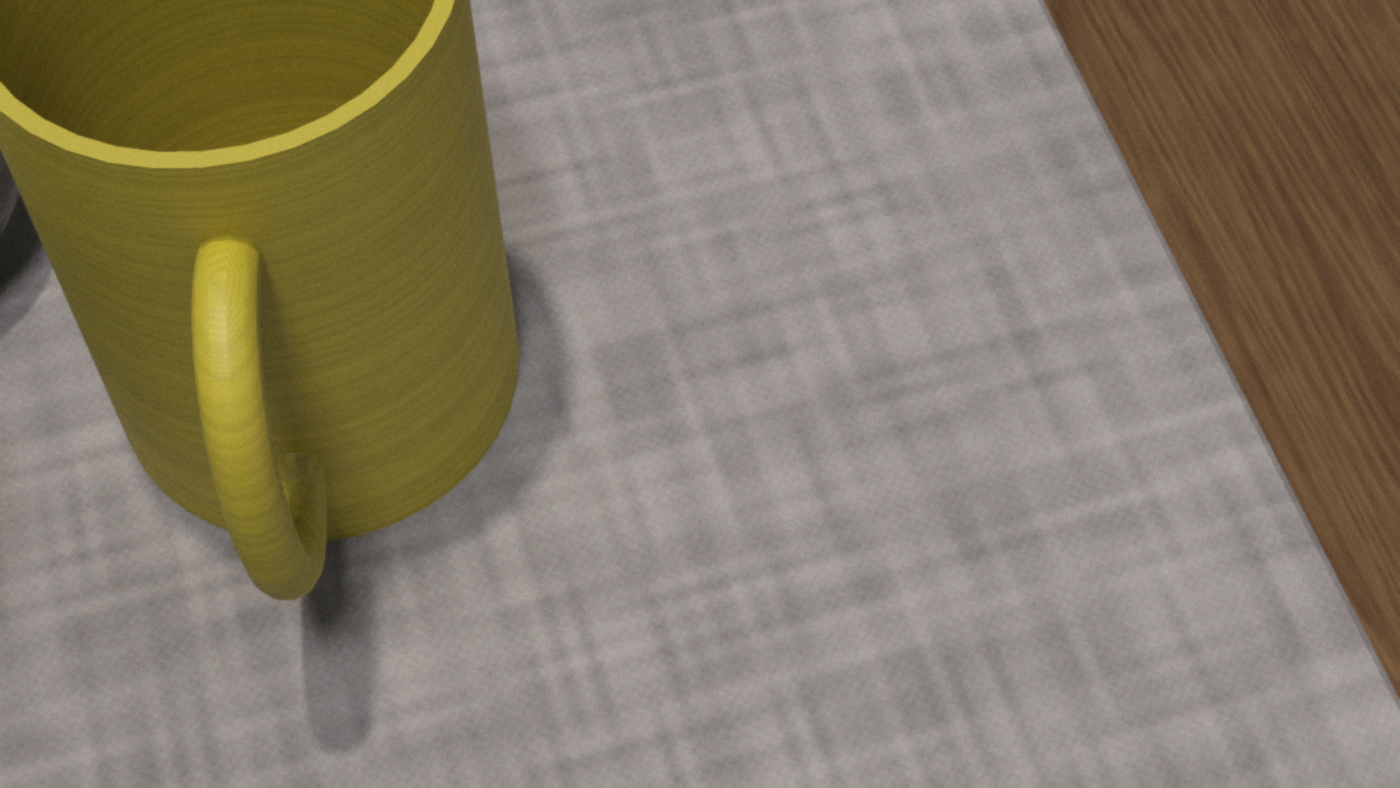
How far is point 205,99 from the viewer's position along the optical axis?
0.42 meters

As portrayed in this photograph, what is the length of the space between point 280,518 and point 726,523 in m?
0.10

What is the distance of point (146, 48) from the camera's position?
1.319 feet

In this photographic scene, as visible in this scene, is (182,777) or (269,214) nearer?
(269,214)

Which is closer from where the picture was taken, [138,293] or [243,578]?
[138,293]

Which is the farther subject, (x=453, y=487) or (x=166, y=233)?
(x=453, y=487)

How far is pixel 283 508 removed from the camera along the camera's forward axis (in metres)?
0.34

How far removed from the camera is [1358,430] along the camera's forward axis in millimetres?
1261

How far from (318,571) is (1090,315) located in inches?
6.51

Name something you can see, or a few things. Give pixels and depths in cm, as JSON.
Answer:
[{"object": "mug", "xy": [282, 225], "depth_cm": 33.9}]

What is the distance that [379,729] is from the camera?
40.0 centimetres

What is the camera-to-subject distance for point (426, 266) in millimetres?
370

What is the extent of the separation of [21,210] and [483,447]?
4.56 inches

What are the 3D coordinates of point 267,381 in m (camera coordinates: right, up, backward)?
(-0.072, 0.002, -0.373)

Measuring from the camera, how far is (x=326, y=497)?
40.7cm

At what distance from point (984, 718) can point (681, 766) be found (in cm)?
5.5

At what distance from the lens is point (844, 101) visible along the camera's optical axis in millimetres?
477

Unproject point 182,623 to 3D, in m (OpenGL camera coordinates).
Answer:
(-0.096, -0.042, -0.412)
